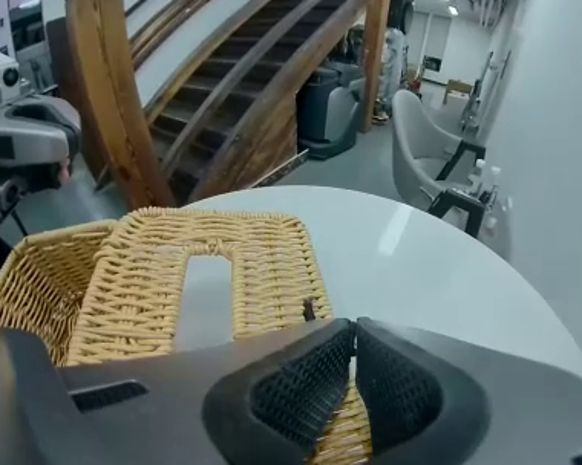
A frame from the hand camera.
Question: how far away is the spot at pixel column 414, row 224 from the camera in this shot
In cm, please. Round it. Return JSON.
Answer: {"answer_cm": 25}

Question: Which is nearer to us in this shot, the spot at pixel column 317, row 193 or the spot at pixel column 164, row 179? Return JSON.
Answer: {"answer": "spot at pixel column 317, row 193"}

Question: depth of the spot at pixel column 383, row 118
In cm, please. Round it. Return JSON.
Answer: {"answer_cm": 239}

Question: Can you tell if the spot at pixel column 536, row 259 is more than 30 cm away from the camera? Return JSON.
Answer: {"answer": true}

